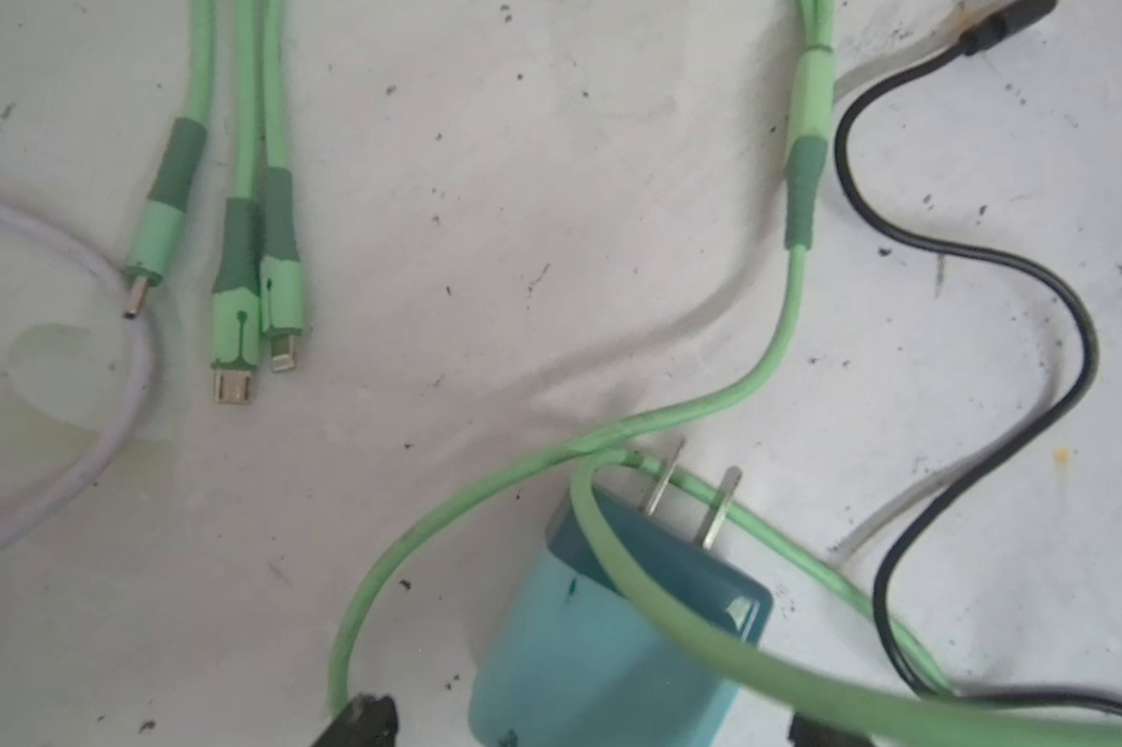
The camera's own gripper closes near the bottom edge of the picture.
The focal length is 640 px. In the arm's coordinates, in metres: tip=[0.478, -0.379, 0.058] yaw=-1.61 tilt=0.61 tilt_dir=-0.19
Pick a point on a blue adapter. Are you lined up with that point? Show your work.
Blue adapter: pixel (624, 659)
Spot straight below the gripper: (580, 703)
Gap right in the picture ≈ 0.008 m
Gap up in the picture ≈ 0.006 m
Picture right, in the arm's axes = (cos(yaw), sin(yaw)) = (cos(-1.61), sin(-1.61)) = (-0.039, -0.999)
Picture up, in the arm's axes = (-sin(yaw), cos(yaw)) = (0.999, -0.039)
Move = gap right * picture right + gap up * picture up = 0.008 * (-0.039, -0.999) + 0.006 * (0.999, -0.039) = (0.006, -0.008) m
Goal = tip + move = (0.478, -0.379) + (0.006, -0.008) = (0.484, -0.387) m
Distance to move = sqrt(0.006^2 + (-0.008)^2) = 0.010 m
Lined up (within 0.02 m)? 0.010 < 0.02, so yes
